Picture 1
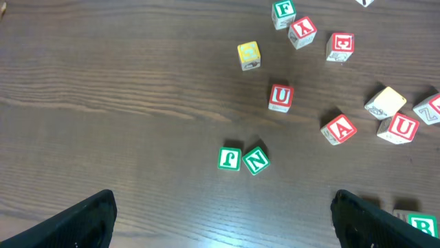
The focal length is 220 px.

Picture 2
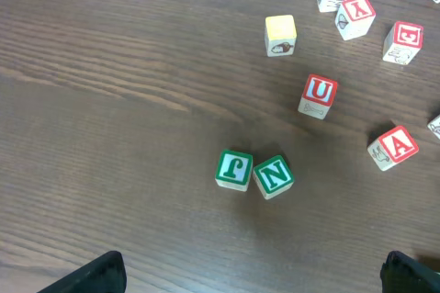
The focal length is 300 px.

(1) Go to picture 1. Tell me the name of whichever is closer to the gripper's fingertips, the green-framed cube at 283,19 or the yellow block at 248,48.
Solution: The yellow block
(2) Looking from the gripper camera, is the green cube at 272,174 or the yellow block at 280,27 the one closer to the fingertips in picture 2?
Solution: The green cube
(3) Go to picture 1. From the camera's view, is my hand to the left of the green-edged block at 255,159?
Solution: Yes
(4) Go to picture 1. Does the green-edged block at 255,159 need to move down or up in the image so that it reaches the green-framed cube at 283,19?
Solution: Up
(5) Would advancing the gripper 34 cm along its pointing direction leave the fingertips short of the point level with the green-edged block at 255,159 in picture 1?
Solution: No
